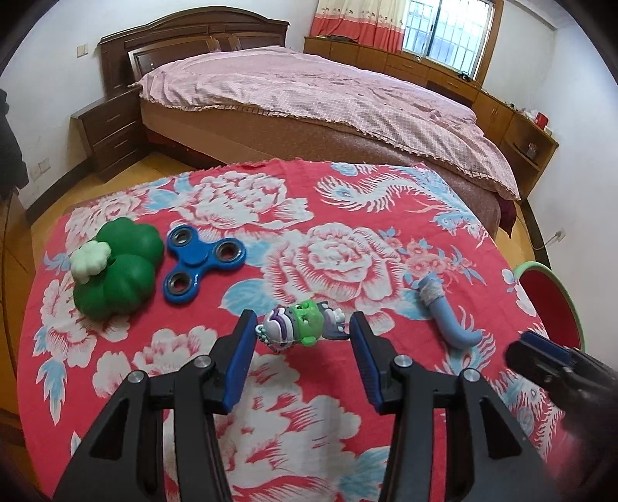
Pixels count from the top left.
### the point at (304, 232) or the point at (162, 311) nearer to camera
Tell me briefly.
Going with the point at (162, 311).

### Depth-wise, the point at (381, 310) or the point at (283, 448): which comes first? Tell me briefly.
The closer one is the point at (283, 448).

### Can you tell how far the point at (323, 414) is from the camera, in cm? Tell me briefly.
It's about 11.9 centimetres away.

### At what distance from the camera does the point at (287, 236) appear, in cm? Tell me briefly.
Close to 20.3 centimetres.

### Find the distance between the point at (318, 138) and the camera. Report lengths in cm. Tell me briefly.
Somewhere near 67.7 centimetres.

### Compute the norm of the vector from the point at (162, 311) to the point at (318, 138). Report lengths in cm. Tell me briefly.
68.2 centimetres

